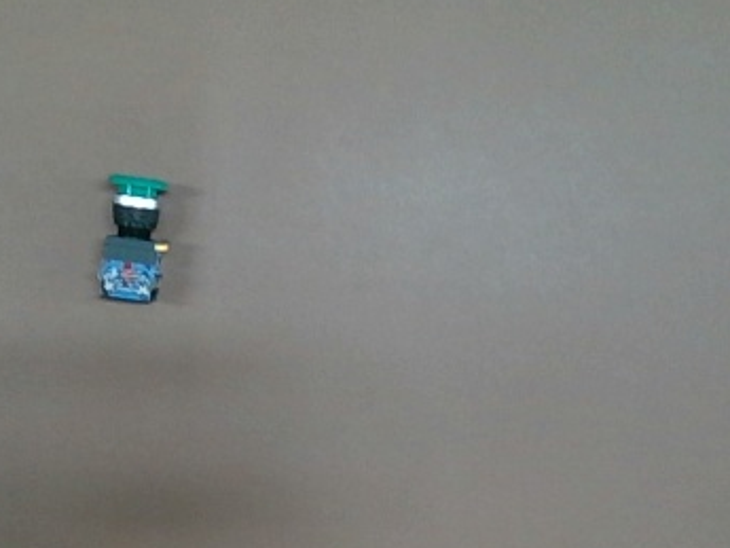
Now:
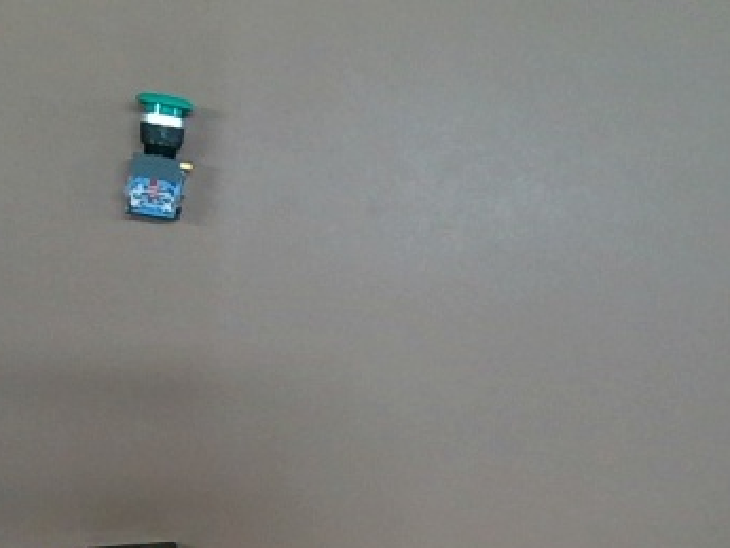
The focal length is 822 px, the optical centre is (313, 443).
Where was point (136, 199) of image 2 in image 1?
[110, 283]
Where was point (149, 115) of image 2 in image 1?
[121, 197]
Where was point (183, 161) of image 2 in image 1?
[158, 242]
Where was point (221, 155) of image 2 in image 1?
[198, 232]
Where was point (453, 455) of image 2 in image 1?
[446, 535]
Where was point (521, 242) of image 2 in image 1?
[512, 315]
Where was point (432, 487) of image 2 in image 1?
out of view
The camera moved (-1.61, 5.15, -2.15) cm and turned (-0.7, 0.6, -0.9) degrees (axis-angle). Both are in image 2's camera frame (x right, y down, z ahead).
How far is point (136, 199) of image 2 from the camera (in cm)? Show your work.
Match in image 1: (110, 283)
Lens distortion: small
With the camera's turn undone = (110, 283) rotated by (0.7, -0.6, 0.9) degrees = (103, 269)
Shift in y = 269 - 199 = 70 px
Pixels from centre = 269 - 443 = -174 px
Depth = (focal length · move down - pixels from centre · move ahead) / shift = (822 · 5.15 - (-174) · (-2.15)) / 70 = (4233.3 - 374.1) / 70 = 3859.2 / 70 = 55.1 cm
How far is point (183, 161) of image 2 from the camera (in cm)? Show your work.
Match in image 1: (158, 242)
Lens distortion: small
With the camera's turn undone = (158, 242) rotated by (0.7, -0.6, 0.9) degrees = (152, 228)
Shift in y = 228 - 161 = 67 px
Pixels from centre = 228 - 443 = -215 px
Depth = (focal length · move down - pixels from centre · move ahead) / shift = (822 · 5.15 - (-215) · (-2.15)) / 67 = (4233.3 - 462.25) / 67 = 3771.05 / 67 = 56.3 cm
